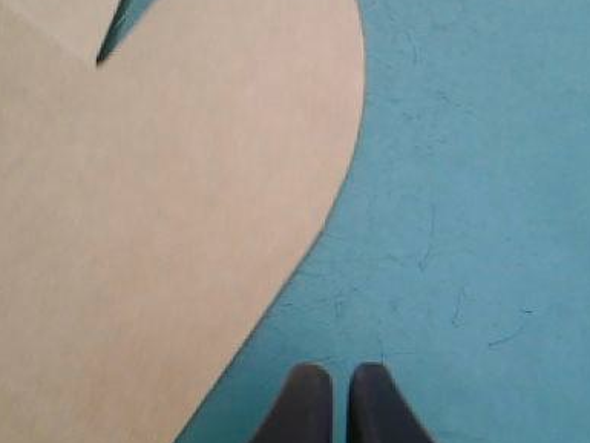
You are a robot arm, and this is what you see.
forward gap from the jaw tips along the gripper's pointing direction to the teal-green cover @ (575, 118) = 8 inches
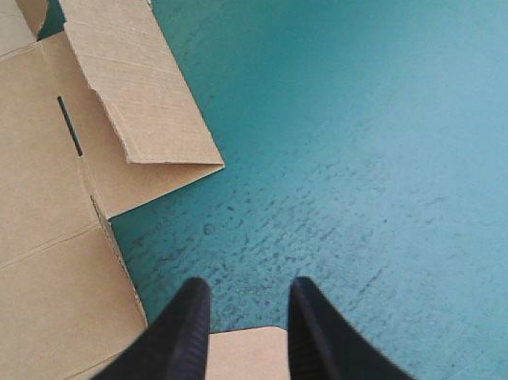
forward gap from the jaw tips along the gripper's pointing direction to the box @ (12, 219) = 10 inches
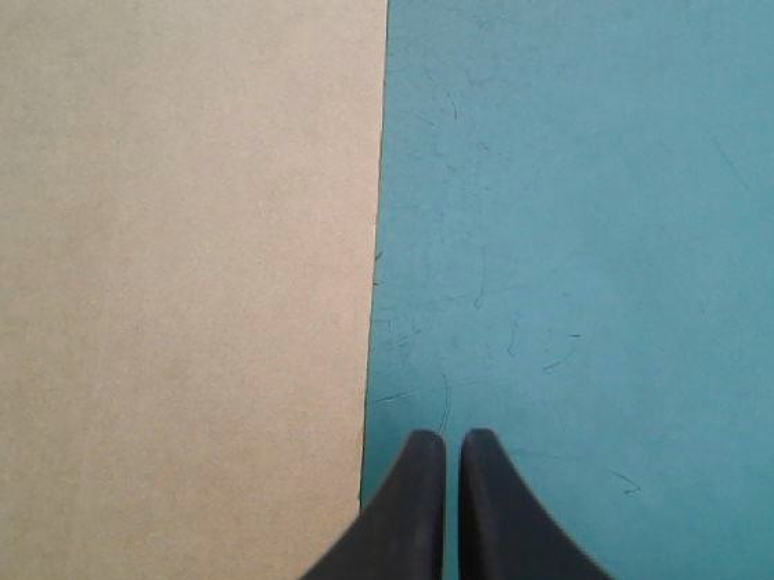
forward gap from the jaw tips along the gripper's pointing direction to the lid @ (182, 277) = 6 inches
